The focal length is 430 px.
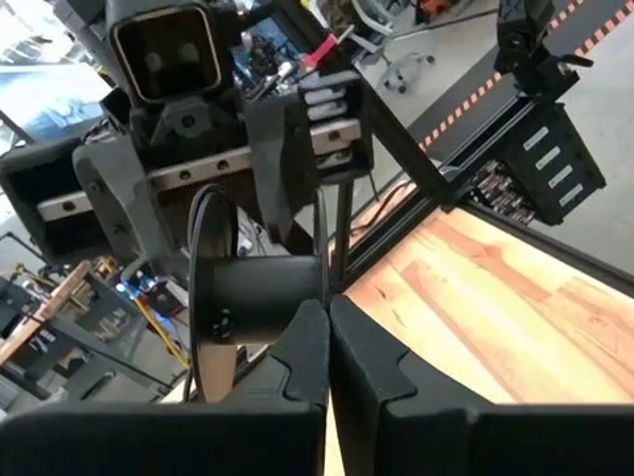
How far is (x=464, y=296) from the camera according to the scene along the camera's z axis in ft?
1.853

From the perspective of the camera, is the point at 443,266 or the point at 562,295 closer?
the point at 562,295

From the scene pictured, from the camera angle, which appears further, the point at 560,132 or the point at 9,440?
the point at 560,132

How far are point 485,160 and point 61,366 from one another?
394.3 cm

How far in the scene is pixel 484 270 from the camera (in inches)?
22.59

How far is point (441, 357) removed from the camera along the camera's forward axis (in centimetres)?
51.7

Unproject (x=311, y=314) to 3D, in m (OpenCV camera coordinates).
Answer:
(-0.001, 0.016, 0.091)

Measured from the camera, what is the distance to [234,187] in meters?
0.221

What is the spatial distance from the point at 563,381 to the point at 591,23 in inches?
111.87

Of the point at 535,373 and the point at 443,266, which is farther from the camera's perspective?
the point at 443,266

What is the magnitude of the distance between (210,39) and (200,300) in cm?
13.6

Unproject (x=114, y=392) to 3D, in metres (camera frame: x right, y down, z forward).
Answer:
(-1.744, 1.323, 3.549)

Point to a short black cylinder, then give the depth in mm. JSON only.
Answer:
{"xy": [262, 298], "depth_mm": 133}

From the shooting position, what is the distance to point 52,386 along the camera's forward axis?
3482 millimetres

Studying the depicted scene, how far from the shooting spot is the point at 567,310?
1.477 ft

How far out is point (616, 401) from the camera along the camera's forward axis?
365 mm

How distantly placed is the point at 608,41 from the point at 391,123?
2.249m

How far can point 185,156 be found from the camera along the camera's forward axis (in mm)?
215
